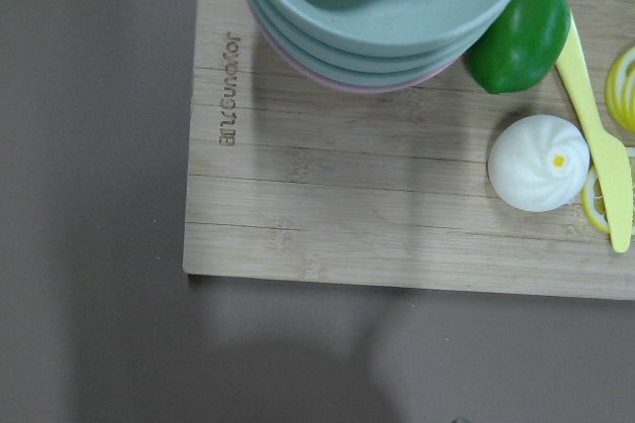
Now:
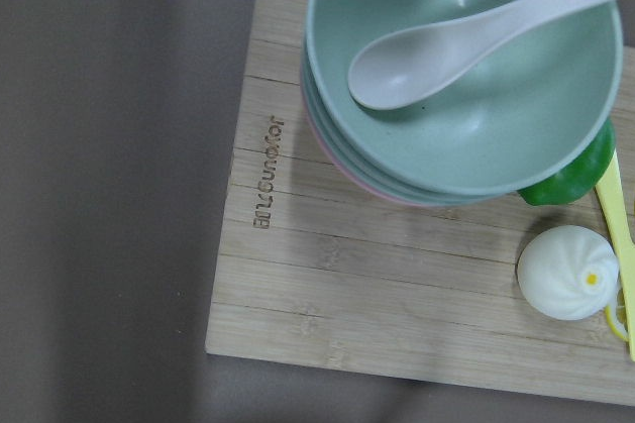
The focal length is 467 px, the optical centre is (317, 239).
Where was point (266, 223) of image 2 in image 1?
[231, 140]
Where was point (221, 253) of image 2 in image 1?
[190, 174]
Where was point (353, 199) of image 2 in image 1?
[316, 109]
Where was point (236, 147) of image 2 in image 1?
[196, 67]
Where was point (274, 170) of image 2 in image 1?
[234, 86]
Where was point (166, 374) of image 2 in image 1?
[150, 300]
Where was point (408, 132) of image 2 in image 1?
[352, 17]
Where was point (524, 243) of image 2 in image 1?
[492, 140]
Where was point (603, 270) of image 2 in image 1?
[570, 151]
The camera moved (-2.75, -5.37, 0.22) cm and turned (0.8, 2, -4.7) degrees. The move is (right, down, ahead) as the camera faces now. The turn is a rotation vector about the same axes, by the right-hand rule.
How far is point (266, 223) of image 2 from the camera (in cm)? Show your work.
Same point in image 1: (231, 140)
Lens distortion: small
Without the rotation = (231, 140) rotated by (-0.8, -2, 4.7) degrees = (223, 139)
Parallax in y = 139 − 223 = -84 px
Pixels from centre = 139 − 239 = -100 px
Depth = (focal length × move down − pixels from centre × move ahead) / parallax = (467 × (-5.37) − (-100) × 0.22) / (-84) = (-2507.79 − (-22)) / (-84) = -2485.79 / (-84) = 29.6 cm
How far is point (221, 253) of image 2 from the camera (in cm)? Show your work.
Same point in image 1: (190, 174)
Lens distortion: small
Without the rotation = (190, 174) rotated by (-0.8, -2, 4.7) degrees = (178, 169)
Parallax in y = 169 − 253 = -84 px
Pixels from centre = 169 − 239 = -70 px
Depth = (focal length × move down − pixels from centre × move ahead) / parallax = (467 × (-5.37) − (-70) × 0.22) / (-84) = (-2507.79 − (-15.4)) / (-84) = -2492.39 / (-84) = 29.7 cm
